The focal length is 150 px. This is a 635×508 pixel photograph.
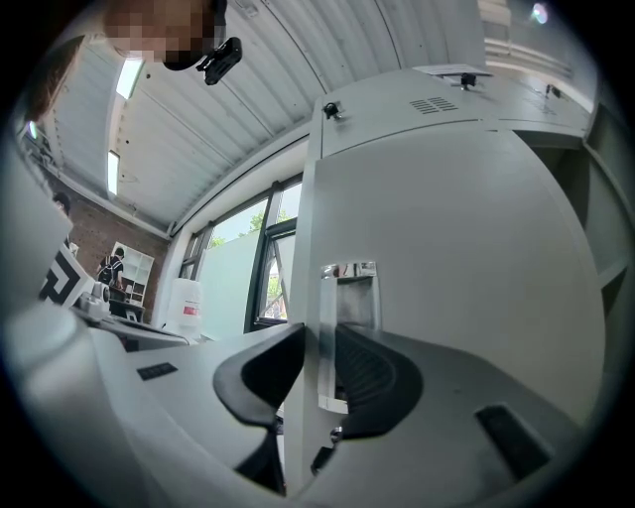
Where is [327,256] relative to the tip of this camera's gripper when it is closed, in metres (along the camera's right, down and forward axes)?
(0.015, -0.048, 0.028)

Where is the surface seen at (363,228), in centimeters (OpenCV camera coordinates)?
(4.0, -2.0, 12.9)

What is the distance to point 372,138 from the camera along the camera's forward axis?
0.177m

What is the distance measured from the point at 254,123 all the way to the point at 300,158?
0.674 meters

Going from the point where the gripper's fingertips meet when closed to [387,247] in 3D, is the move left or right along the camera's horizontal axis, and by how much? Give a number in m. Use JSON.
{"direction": "right", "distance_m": 0.064}

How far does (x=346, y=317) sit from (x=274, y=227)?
136.4cm

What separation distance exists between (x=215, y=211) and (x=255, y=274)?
1.778 metres

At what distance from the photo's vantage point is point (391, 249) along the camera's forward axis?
0.115 m

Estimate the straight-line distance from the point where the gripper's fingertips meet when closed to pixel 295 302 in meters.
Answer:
0.037

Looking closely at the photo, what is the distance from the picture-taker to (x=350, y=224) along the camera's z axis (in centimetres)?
13.5

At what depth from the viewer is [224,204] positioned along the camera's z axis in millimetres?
2057

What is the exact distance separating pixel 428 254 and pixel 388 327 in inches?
2.59

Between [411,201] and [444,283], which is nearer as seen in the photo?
[444,283]

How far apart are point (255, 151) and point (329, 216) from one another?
192.0cm

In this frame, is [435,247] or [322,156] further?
[322,156]

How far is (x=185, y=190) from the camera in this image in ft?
6.688

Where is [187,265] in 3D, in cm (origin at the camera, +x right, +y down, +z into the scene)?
(-277.2, 30.8, 254.5)

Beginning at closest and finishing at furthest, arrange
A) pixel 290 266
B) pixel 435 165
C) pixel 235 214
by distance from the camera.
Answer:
pixel 435 165 < pixel 290 266 < pixel 235 214

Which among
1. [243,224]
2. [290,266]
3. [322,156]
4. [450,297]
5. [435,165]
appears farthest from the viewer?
[243,224]

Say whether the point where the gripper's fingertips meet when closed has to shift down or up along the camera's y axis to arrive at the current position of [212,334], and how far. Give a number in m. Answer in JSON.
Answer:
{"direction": "down", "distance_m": 0.948}

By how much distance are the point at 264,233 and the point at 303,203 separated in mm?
1307

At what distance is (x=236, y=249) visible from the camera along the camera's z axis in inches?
67.97

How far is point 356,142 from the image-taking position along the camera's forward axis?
0.189 m

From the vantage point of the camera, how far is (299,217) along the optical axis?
178 mm

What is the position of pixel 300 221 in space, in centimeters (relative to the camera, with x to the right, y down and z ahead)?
(-2.2, -3.4, 17.3)

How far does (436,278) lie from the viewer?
0.098 meters

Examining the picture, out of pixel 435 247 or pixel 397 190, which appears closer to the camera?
pixel 435 247
